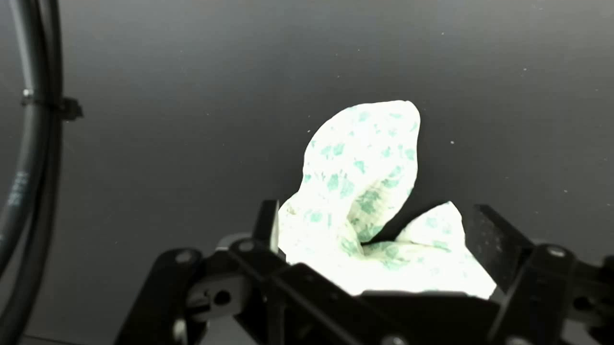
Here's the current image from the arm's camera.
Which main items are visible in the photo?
A patterned cloth, black cables and gripper parts.

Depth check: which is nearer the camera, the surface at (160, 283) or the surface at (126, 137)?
the surface at (160, 283)

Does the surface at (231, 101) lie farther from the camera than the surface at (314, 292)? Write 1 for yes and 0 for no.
1

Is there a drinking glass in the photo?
No, there is not.

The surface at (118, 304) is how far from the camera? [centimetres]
40.1 cm

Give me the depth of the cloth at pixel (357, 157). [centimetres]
28.1 cm

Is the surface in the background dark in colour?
Yes, it is dark.

